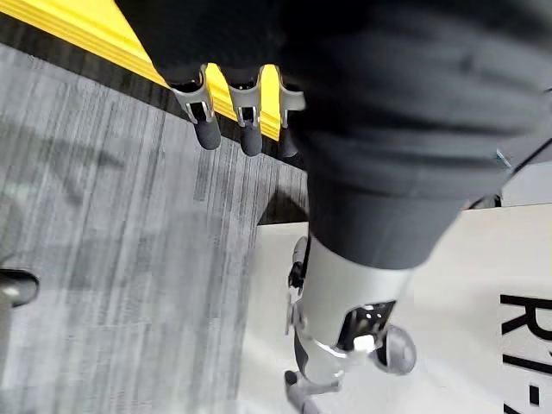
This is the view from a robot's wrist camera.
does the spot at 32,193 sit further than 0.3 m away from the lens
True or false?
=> True
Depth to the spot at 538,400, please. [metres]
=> ~0.256 m
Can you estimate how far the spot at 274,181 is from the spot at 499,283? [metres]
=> ~0.615 m
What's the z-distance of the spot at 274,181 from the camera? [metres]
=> ~0.818 m
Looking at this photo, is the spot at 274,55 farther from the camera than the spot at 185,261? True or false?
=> False
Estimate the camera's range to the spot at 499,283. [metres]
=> ~0.298 m
